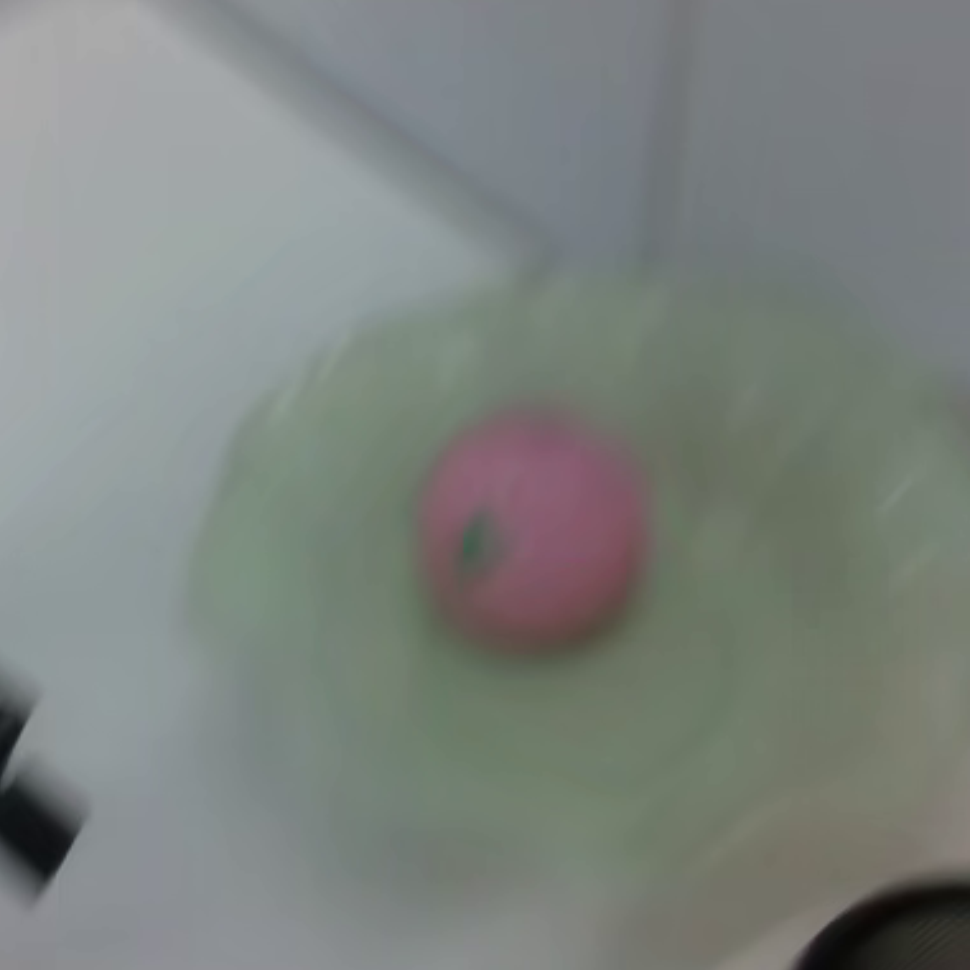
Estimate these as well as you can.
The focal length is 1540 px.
1. Is the peach more than 10cm wide, edge to edge?
Nope
2. Roughly how far is the peach located at column 530, row 530 from the plate located at column 808, row 563 in the actual scene in centimeters?
Roughly 8.7cm in a straight line.
